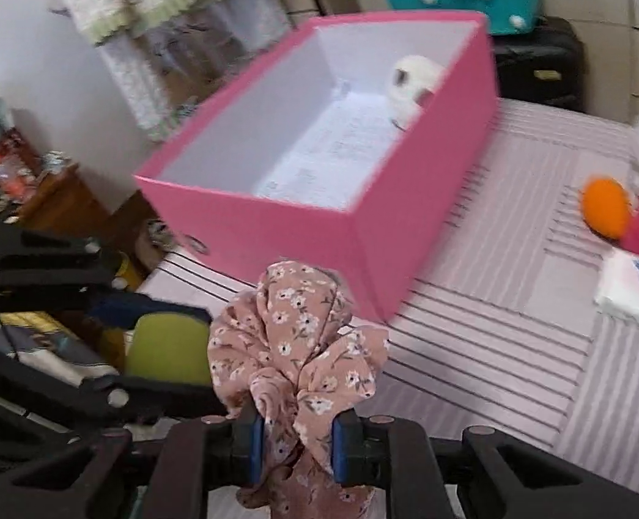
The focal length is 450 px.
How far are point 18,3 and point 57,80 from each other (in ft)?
1.180

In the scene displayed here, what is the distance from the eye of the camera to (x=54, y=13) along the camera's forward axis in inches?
51.26

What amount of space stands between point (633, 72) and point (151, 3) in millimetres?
1206

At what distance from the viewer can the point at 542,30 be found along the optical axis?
31.34 inches

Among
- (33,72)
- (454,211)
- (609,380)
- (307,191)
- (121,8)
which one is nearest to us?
(609,380)

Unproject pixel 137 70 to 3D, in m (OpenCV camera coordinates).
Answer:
(-0.478, -0.518, 1.087)

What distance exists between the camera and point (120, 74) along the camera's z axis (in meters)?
1.080

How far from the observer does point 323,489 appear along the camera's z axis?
12.0 cm

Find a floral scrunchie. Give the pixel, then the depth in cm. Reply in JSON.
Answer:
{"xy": [292, 341], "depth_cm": 14.4}

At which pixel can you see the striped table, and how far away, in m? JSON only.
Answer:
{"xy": [543, 341], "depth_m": 0.267}

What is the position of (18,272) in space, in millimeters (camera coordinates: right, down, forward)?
(-132, 3, 171)

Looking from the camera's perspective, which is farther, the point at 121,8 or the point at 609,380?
the point at 121,8

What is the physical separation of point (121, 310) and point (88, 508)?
0.150 meters

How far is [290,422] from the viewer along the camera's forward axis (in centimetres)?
12.6

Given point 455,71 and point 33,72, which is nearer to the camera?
point 455,71

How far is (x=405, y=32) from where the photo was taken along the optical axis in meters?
0.423

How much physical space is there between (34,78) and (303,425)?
1742 mm

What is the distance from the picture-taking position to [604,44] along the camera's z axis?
2.792 ft

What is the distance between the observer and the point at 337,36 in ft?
1.551
